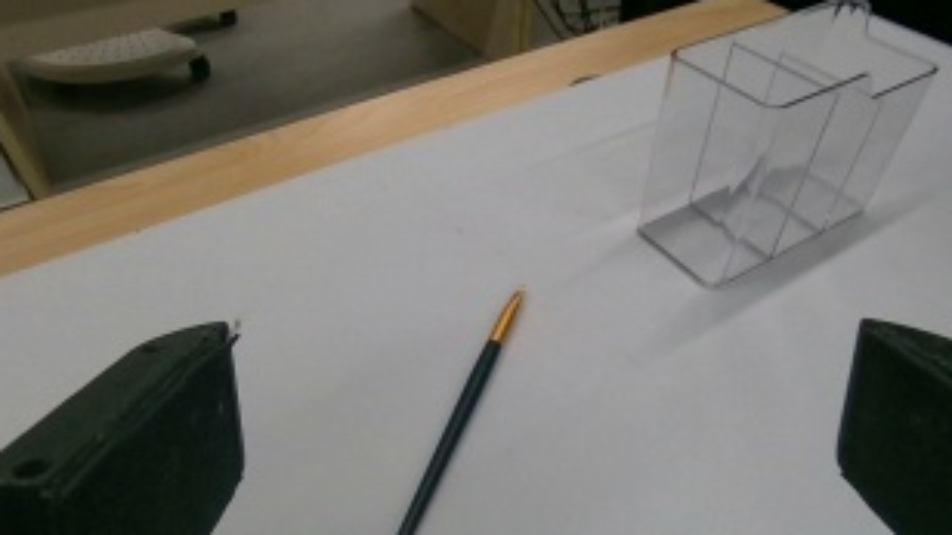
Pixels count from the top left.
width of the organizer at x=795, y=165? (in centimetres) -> Just about 14.8 cm.
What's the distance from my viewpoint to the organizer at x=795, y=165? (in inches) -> Depth: 11.8 in.
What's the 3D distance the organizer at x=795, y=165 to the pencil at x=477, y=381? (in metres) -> That's roughly 0.172 m.
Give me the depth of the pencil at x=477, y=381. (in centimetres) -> It's about 29.2 cm away.
